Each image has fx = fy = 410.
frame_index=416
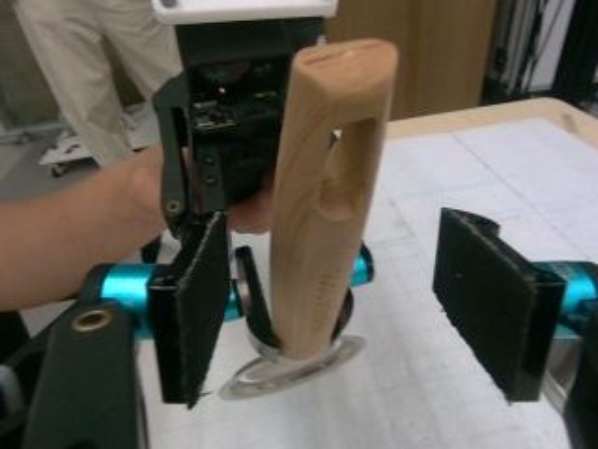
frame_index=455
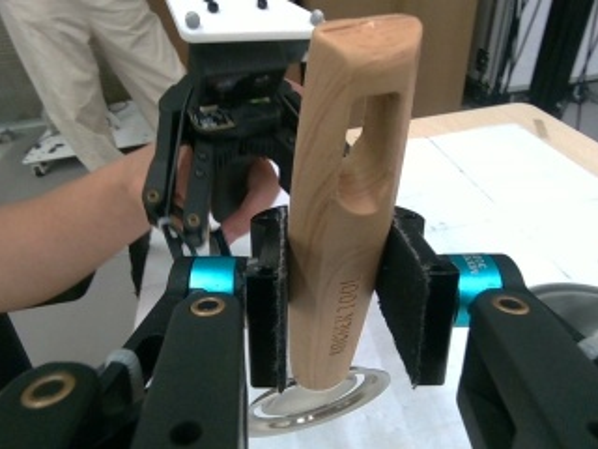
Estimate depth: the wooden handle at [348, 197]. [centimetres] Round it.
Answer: 9 centimetres
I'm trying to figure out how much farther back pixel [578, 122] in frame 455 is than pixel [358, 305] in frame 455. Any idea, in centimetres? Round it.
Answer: 177 centimetres
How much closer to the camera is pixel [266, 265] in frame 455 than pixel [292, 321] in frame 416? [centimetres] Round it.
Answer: 5 centimetres
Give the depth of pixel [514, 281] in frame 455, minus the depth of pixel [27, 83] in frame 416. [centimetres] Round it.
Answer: -229 centimetres
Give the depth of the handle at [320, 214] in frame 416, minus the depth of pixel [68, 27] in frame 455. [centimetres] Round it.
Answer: -98 centimetres
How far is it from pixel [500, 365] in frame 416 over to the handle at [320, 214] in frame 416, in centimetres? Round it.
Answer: 5 centimetres
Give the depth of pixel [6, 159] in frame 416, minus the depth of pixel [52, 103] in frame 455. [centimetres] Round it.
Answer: 96 centimetres
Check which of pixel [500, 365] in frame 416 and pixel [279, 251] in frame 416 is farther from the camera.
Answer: Pixel [279, 251] in frame 416
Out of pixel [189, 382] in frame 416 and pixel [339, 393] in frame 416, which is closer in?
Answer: Pixel [189, 382] in frame 416
